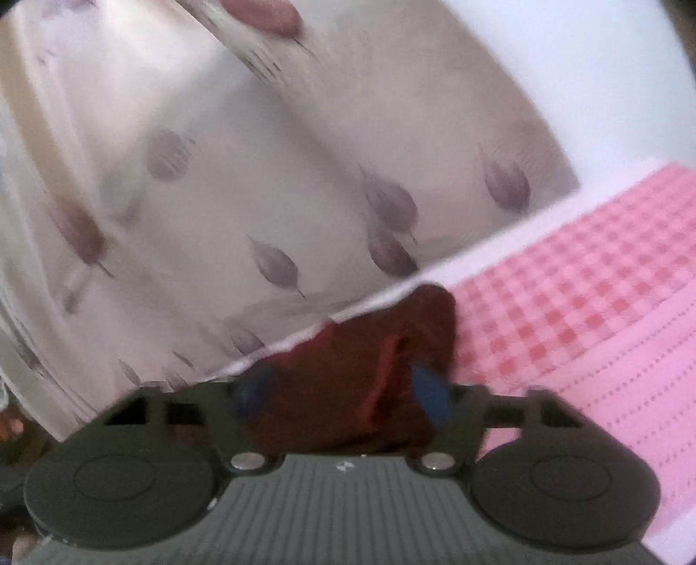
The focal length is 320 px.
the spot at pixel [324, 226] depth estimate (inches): 16
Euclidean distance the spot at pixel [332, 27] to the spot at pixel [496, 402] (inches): 15
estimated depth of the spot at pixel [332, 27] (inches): 11
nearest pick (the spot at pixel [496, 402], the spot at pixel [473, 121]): spot at pixel [496, 402]
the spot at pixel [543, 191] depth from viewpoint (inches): 13
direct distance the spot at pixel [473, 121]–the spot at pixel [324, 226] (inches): 9
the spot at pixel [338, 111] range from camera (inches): 12
